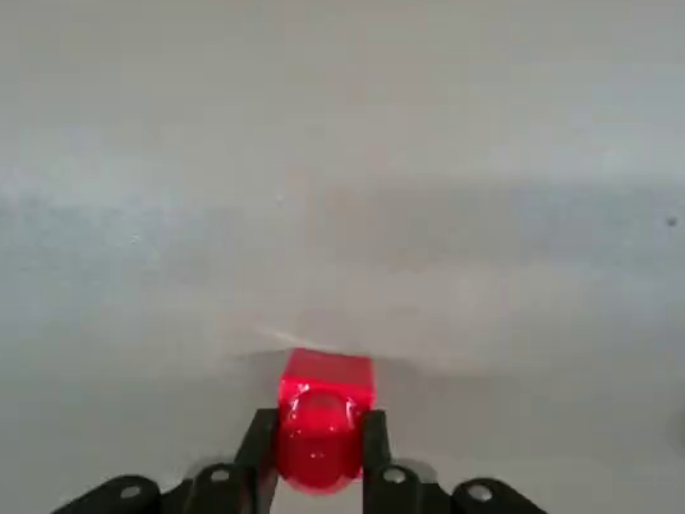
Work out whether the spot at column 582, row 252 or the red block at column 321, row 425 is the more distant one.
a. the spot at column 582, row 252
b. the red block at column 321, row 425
a
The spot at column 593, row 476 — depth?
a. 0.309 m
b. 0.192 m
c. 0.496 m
b
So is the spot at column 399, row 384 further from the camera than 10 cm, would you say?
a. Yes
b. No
a
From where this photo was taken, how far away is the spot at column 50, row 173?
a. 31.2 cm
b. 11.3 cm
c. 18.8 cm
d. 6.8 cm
c
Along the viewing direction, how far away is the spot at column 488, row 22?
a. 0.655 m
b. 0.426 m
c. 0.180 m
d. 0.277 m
c
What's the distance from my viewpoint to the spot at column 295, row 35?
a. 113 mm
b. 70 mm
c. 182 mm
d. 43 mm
c
